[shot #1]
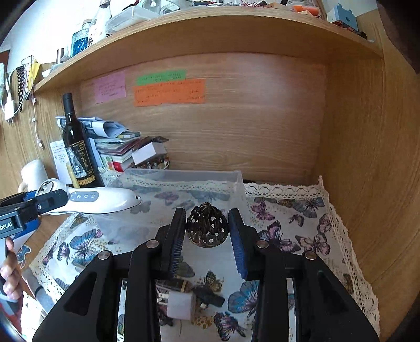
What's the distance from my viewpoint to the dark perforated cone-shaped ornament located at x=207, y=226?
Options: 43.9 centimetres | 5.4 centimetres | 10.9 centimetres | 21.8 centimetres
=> 10.9 centimetres
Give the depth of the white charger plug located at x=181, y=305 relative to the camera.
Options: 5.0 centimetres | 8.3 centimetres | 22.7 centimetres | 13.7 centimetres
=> 13.7 centimetres
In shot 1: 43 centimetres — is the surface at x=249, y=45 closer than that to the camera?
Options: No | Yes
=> Yes
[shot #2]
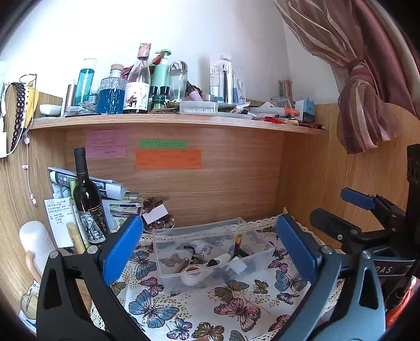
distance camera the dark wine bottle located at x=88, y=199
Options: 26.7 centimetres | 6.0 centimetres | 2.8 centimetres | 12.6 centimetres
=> 26.7 centimetres
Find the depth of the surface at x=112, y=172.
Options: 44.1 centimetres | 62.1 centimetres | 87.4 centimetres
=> 44.1 centimetres
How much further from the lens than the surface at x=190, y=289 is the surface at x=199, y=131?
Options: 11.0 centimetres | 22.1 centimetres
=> 22.1 centimetres
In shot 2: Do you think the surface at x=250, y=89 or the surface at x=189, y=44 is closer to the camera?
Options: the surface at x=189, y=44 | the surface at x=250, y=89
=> the surface at x=189, y=44
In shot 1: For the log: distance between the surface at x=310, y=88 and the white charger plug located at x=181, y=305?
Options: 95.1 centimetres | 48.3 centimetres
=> 48.3 centimetres
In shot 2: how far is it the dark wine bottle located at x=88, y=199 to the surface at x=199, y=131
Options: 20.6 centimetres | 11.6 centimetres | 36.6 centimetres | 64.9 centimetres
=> 36.6 centimetres
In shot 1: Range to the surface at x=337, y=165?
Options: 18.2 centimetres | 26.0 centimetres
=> 26.0 centimetres
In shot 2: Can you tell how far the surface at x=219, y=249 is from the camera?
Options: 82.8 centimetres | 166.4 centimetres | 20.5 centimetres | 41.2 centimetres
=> 41.2 centimetres
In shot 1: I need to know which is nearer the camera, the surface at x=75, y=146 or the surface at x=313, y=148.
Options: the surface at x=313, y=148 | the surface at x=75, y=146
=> the surface at x=75, y=146
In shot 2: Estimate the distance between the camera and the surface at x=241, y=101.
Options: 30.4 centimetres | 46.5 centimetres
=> 46.5 centimetres
